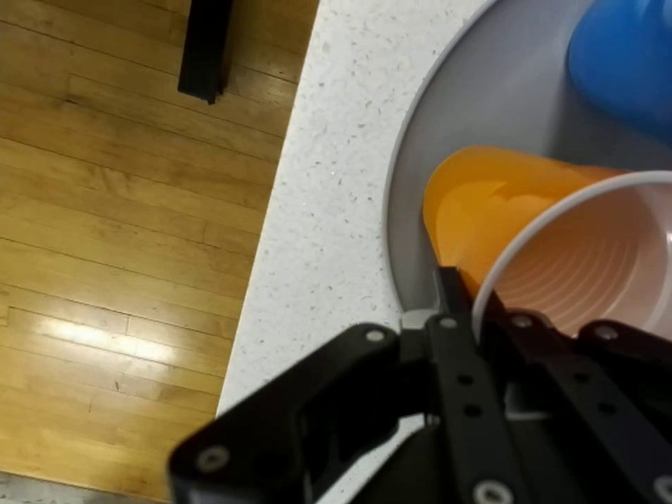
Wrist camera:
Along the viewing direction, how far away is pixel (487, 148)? That's 23 centimetres.
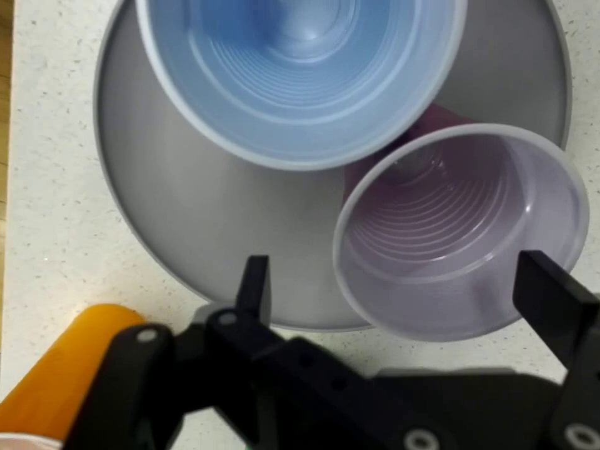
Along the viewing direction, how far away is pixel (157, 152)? That's 27 centimetres.
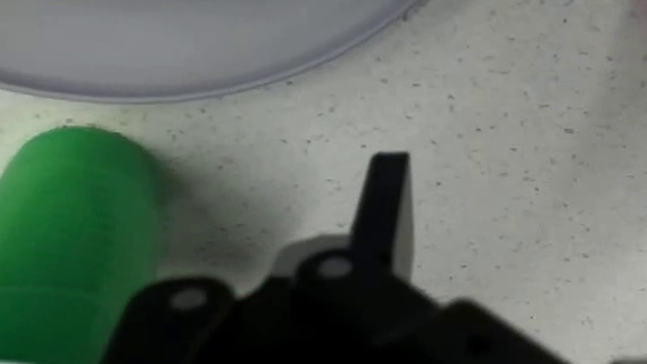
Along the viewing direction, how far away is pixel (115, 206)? That's 31 centimetres.
